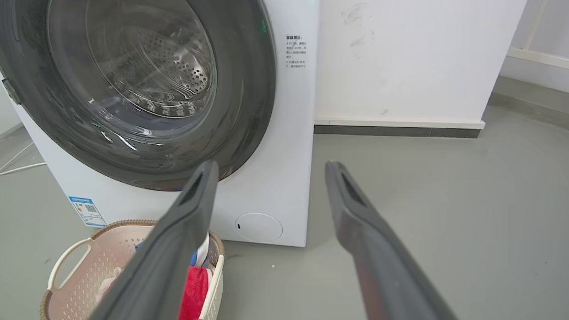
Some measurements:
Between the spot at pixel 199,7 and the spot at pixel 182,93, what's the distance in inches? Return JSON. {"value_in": 7.3}
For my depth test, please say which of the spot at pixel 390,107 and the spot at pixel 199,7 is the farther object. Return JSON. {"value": "spot at pixel 390,107"}
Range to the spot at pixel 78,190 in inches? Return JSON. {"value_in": 25.0}
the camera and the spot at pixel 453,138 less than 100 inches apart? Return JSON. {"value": true}
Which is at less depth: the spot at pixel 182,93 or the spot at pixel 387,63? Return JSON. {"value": "spot at pixel 182,93"}
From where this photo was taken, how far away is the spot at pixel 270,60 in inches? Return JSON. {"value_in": 14.5}
